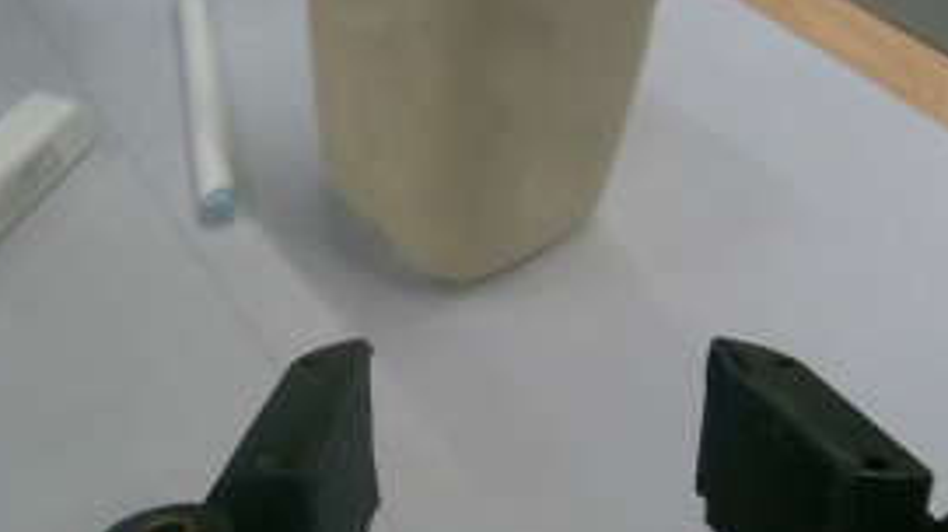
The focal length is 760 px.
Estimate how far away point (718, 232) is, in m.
0.28
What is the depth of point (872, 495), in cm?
7.1
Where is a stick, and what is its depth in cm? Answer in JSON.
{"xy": [204, 96], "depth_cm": 28.5}
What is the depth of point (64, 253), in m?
0.24
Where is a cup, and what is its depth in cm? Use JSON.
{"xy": [484, 85], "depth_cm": 18.3}
